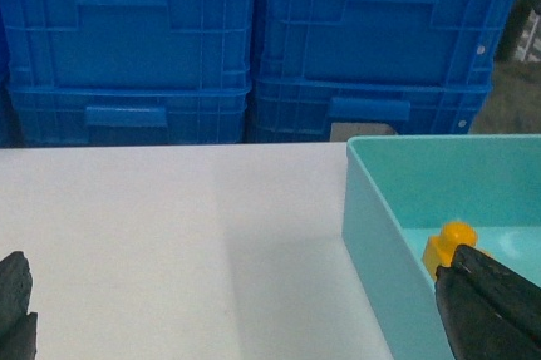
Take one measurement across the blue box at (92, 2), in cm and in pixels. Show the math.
Real span ≈ 29.1 cm
Edge pixels: (0, 1), (251, 4)
Span in pixels = √((251 - 0)² + (4 - 1)²) = 251 px
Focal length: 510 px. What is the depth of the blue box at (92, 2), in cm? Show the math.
Depth = focal length · real span / span in pixels = 510 · 29.1 / 251 = 59.1 cm
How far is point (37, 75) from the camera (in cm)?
63.7
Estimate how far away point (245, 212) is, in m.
0.513
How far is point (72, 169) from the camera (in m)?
0.579
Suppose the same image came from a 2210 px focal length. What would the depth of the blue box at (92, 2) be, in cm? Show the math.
Depth = focal length · real span / span in pixels = 2210 · 29.1 / 251 = 256.2 cm
